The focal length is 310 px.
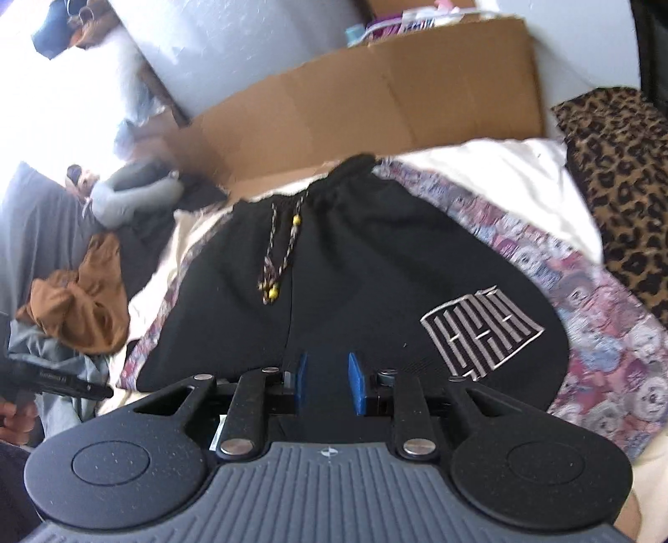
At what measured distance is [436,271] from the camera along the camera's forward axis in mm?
311

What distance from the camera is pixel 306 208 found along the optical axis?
46.7 cm

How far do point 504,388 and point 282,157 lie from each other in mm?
655

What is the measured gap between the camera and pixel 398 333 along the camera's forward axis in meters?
0.28

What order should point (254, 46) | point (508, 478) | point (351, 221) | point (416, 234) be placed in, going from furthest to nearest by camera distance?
point (254, 46) > point (351, 221) > point (416, 234) > point (508, 478)

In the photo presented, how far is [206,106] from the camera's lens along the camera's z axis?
2.128 ft

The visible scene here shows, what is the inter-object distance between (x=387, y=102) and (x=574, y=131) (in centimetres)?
31.0

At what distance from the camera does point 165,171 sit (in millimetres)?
810

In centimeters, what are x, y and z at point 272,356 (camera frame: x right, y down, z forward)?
(-6.3, 7.7, 33.3)

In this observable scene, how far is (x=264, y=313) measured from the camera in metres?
0.39

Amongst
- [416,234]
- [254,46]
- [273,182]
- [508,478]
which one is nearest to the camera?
[508,478]

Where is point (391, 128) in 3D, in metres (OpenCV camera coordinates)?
(0.109, -0.279, 0.504)

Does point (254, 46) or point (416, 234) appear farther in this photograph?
point (254, 46)

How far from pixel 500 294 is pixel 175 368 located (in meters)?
0.41

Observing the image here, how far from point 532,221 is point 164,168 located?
93.4 centimetres

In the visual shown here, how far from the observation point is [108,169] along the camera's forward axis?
2.447 feet

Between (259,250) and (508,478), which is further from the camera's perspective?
(259,250)

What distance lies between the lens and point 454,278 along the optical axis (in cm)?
29.7

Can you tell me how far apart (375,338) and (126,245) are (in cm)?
64.0

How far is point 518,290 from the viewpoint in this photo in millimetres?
253

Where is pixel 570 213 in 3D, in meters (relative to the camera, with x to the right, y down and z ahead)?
(0.277, -0.083, 0.278)

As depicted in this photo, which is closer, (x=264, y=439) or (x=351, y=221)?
(x=264, y=439)
